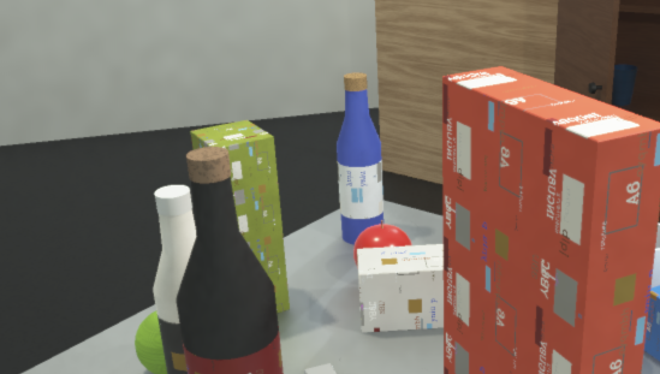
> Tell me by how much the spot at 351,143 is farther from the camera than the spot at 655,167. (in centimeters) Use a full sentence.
In this image, the spot at 351,143 is behind the spot at 655,167 by roughly 56.1 cm.
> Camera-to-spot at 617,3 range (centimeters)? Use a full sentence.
From the lens, the spot at 617,3 is about 179.1 cm away.
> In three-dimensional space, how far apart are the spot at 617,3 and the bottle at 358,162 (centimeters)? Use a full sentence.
Between the spot at 617,3 and the bottle at 358,162, the distance is 100.6 cm.
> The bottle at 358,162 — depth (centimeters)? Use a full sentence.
The bottle at 358,162 lies at roughly 107.6 cm from the camera.
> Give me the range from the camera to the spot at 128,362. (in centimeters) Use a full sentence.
The image puts the spot at 128,362 at a depth of 89.0 cm.
